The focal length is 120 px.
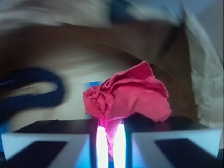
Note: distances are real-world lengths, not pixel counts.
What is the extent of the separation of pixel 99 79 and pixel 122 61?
1.81 inches

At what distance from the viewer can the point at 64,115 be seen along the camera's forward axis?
158mm

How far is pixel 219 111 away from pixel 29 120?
0.30m

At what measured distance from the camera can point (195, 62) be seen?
0.18 meters

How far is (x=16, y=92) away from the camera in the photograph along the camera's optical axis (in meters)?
0.15

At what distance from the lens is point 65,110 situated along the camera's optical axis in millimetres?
159

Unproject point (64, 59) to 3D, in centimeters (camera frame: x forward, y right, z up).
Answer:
(16.8, -6.2, 3.9)

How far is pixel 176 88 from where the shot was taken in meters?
0.18

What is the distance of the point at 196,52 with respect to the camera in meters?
0.17

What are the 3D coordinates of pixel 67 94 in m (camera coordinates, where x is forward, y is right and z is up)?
(0.163, -0.055, -0.012)

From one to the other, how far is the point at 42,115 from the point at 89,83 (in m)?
0.08

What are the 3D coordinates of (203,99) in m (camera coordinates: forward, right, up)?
(0.178, 0.160, -0.023)

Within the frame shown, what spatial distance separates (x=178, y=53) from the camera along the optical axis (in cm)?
18.4

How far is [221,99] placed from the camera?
177 millimetres

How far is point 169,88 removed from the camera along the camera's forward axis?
0.588 ft

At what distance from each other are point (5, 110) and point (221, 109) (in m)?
0.34

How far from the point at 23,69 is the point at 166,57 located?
8.70 inches
